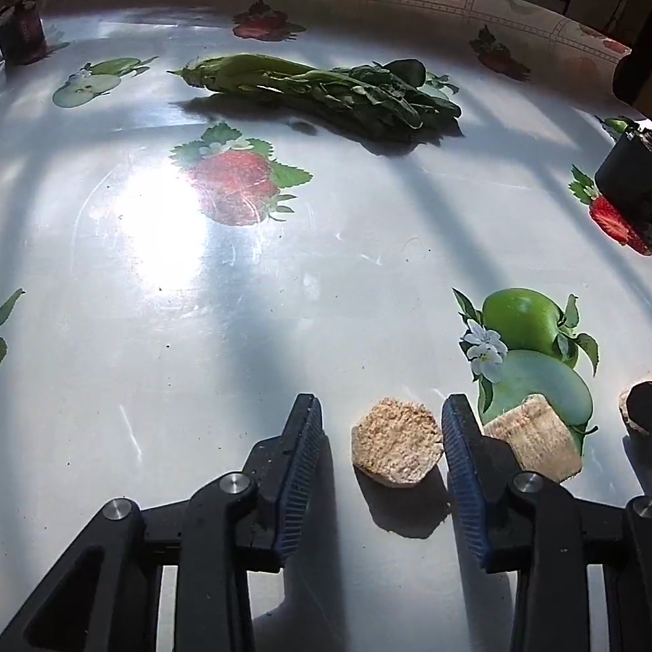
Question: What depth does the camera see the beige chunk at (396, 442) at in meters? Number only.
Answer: 0.114

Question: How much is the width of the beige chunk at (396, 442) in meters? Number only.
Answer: 0.026

